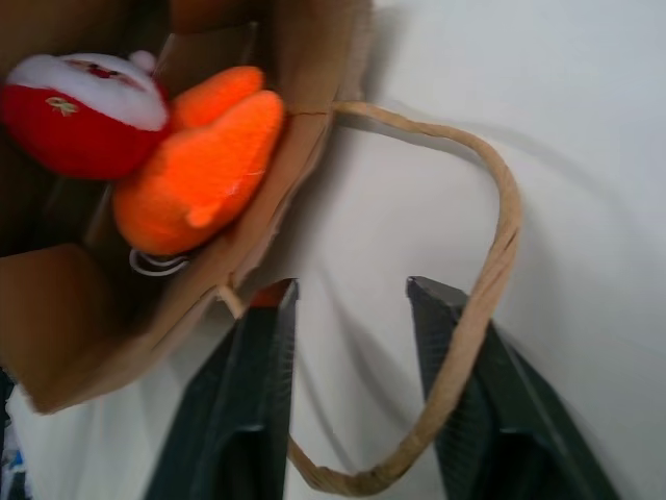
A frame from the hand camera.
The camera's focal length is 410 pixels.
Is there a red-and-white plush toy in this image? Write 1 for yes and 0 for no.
1
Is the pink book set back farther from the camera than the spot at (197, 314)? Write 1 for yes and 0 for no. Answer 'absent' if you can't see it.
absent
